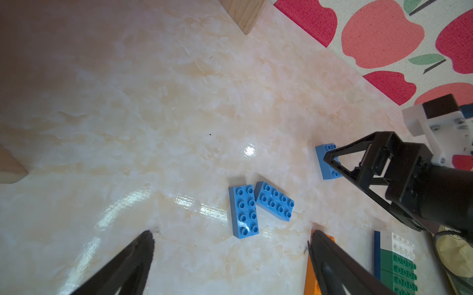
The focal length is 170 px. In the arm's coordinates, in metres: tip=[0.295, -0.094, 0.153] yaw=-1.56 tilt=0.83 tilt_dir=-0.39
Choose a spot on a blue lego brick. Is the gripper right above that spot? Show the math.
Blue lego brick: at (271, 200)
Going straight down, the gripper lands at: (191, 213)
Gap right in the image ≈ 0.115 m
Gap up in the image ≈ 0.015 m
Image right, in the arm's axes = (cos(yaw), sin(yaw)) = (cos(-1.56), sin(-1.56)) = (0.011, -1.000)
Image up, in the arm's axes = (-sin(yaw), cos(yaw)) = (1.000, 0.011)
Move = gap right * image right + gap up * image up = 0.115 * (0.011, -1.000) + 0.015 * (1.000, 0.011) = (0.016, -0.115) m
Target = tip + move = (0.295, -0.094) + (0.016, -0.115) = (0.311, -0.209) m
Distance to move = sqrt(0.016^2 + (-0.115)^2) = 0.116 m
Lined up (within 0.02 m)? 0.116 >= 0.02, so no
